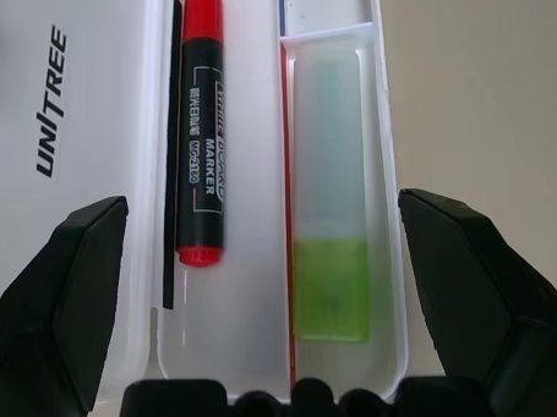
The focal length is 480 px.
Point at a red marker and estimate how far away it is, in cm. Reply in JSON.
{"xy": [201, 130], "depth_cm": 19.0}
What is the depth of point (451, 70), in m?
0.18
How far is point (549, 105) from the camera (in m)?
0.17
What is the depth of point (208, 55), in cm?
20.0
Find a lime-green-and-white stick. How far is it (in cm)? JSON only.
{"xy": [332, 202], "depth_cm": 17.8}
